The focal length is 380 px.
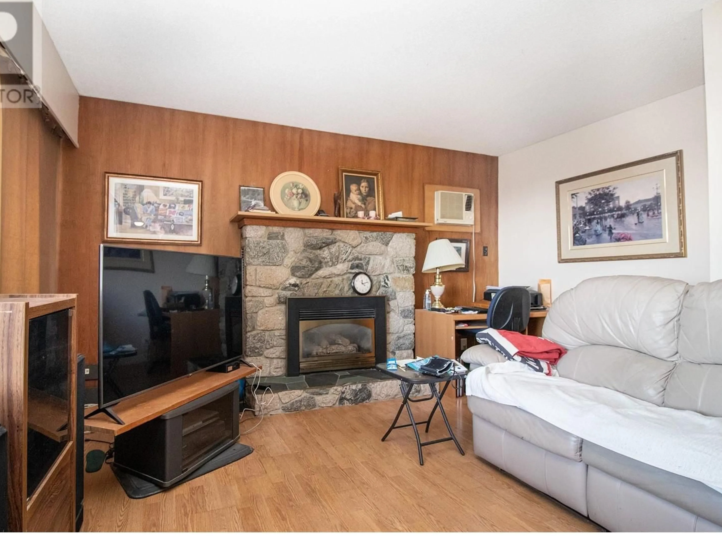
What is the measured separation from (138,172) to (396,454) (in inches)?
120

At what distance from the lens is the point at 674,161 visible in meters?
3.17

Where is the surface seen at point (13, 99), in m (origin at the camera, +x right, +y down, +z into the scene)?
(-1.92, -0.95, 2.05)

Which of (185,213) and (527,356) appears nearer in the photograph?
(527,356)

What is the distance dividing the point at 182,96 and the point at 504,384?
3.21 m

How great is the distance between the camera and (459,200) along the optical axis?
4.58m

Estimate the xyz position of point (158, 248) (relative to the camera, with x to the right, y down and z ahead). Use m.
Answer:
(-1.72, -0.19, 3.20)

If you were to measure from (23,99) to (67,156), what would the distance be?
0.97m

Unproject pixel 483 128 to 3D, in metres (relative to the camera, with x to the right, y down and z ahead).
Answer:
(1.24, -1.45, 3.93)

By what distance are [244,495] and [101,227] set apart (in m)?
2.47

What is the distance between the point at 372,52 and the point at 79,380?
244 centimetres

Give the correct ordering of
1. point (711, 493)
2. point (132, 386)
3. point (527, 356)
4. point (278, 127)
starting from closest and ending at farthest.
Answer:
point (711, 493) → point (132, 386) → point (527, 356) → point (278, 127)

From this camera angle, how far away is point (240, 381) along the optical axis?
10.6 ft

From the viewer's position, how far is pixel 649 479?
57.8 inches

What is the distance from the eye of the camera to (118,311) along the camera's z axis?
1856 mm

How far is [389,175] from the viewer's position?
4257mm

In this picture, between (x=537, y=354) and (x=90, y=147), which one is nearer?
(x=537, y=354)

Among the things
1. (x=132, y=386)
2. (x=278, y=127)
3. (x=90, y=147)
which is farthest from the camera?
(x=278, y=127)

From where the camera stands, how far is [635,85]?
3.02m

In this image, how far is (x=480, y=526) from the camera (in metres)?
1.71

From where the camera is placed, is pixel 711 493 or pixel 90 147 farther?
pixel 90 147

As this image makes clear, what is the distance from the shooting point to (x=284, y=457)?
2374mm

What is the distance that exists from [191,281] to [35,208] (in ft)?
3.58
